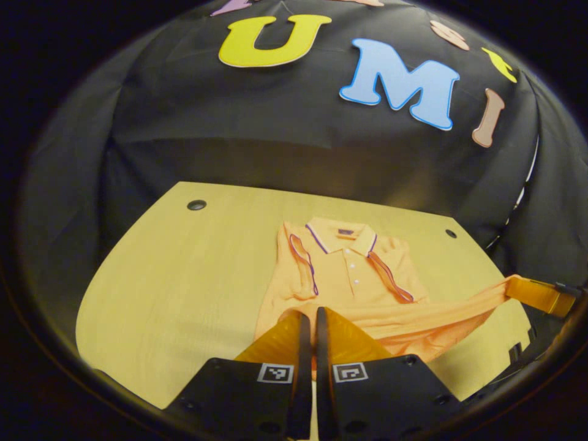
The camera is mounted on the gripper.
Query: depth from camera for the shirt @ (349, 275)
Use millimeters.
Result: Maybe 357 millimeters.
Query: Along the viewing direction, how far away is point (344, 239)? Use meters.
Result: 0.443 meters, roughly.
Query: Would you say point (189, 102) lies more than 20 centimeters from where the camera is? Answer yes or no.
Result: Yes
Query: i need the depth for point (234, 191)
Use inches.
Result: 23.7 inches, roughly.
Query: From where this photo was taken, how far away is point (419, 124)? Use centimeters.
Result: About 42.6 centimeters.
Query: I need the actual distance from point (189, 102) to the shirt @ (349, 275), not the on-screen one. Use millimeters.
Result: Roughly 697 millimeters in a straight line.
